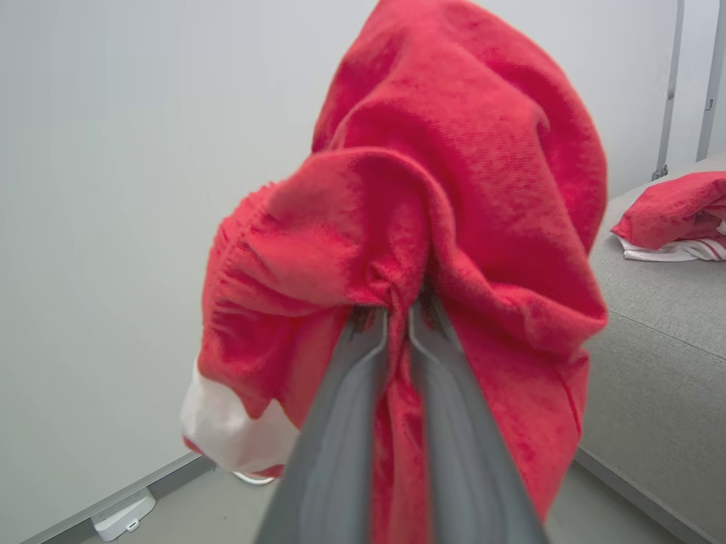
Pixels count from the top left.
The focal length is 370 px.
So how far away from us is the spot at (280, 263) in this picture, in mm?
93 mm
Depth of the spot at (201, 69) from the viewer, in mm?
544 mm
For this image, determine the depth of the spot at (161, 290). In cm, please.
61.6 cm
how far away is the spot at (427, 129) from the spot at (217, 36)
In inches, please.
23.1 in
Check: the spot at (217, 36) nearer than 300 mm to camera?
nope
